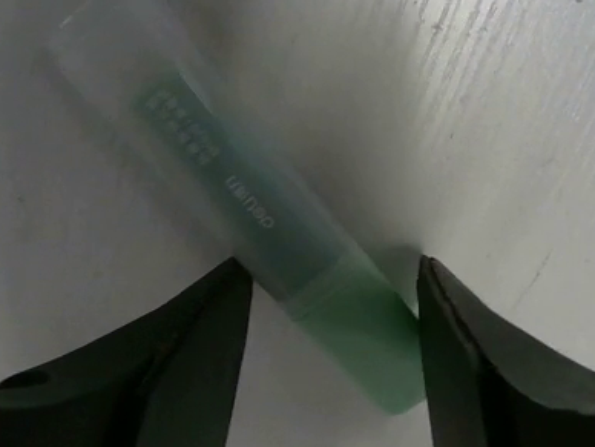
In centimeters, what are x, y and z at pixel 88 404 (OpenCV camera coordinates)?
(-2.1, 1.8, 6.4)

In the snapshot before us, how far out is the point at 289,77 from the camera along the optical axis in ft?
0.426

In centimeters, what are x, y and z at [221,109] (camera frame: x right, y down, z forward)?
(-1.6, -2.4, 12.8)

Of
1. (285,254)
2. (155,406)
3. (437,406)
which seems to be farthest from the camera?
(285,254)

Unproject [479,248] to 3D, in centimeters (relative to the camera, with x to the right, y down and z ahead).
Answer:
(4.6, 0.6, 14.8)

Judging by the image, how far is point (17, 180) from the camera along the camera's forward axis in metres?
0.142

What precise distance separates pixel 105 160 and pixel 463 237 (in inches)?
3.41

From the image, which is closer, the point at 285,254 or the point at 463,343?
the point at 463,343

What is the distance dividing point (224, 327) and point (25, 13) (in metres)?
0.075

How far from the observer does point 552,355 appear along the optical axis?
8.5cm

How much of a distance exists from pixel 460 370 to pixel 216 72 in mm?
80

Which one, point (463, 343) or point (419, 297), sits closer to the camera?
point (463, 343)

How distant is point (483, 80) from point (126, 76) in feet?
0.252

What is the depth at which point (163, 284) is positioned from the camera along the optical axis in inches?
6.07

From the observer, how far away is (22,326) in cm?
16.1

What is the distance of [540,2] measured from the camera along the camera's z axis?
12.1 centimetres

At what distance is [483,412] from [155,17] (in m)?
0.098

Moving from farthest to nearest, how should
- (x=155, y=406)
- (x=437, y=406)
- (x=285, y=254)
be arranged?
(x=285, y=254)
(x=437, y=406)
(x=155, y=406)

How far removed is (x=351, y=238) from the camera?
147mm

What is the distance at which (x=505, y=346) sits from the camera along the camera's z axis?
89 millimetres

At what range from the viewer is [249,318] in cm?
15.1

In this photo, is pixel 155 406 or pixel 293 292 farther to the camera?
pixel 293 292
